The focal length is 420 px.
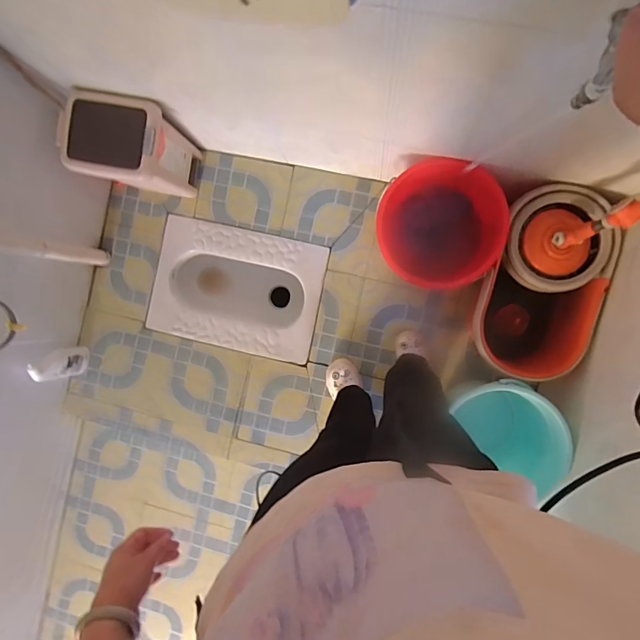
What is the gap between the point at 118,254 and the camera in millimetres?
1504

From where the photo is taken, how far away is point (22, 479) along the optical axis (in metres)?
1.520

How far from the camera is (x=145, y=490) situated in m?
1.678

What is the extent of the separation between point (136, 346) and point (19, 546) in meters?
0.913

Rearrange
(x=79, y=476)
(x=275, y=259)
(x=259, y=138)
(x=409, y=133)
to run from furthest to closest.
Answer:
(x=79, y=476)
(x=275, y=259)
(x=259, y=138)
(x=409, y=133)

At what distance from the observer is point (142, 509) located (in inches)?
66.38

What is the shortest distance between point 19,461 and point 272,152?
4.534 ft

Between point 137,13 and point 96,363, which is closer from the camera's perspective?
point 137,13

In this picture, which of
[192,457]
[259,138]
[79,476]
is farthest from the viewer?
[79,476]

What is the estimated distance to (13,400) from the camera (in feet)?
4.233

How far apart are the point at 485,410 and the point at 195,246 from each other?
3.504 feet

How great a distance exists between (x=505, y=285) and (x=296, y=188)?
0.740 metres

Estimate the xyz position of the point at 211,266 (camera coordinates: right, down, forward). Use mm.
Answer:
(-412, -203, 1581)

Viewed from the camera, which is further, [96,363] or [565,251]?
[96,363]

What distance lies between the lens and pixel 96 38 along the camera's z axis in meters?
1.011

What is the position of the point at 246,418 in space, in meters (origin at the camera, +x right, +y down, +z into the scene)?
(-0.259, 0.347, 1.475)

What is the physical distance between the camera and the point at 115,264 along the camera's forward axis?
1.501m

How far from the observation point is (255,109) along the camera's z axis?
1.208 meters

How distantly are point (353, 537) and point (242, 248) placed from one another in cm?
130.1

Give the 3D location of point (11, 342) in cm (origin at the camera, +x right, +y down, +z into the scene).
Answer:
(-87.6, 6.5, 118.5)

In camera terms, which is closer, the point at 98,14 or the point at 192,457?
the point at 98,14

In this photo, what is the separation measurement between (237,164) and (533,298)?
1049 mm

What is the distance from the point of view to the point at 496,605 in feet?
0.547
